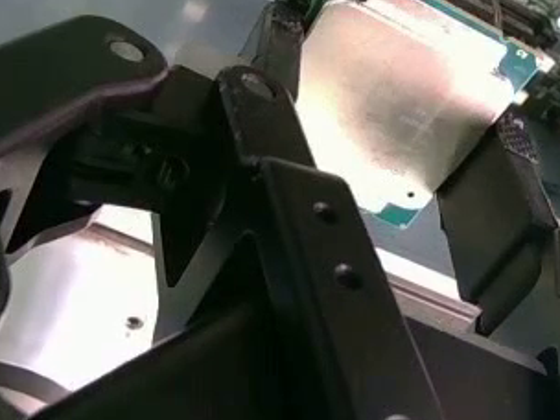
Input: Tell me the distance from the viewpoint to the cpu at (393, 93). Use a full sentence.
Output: From where the picture was taken, the cpu at (393, 93) is about 0.148 meters away.
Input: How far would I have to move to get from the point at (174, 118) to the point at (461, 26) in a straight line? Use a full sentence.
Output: The straight-line distance between the point at (174, 118) and the point at (461, 26) is 0.070 meters.
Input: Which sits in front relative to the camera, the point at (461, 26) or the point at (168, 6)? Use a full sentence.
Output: Of the point at (461, 26) and the point at (168, 6), the one in front from the camera's view is the point at (461, 26).
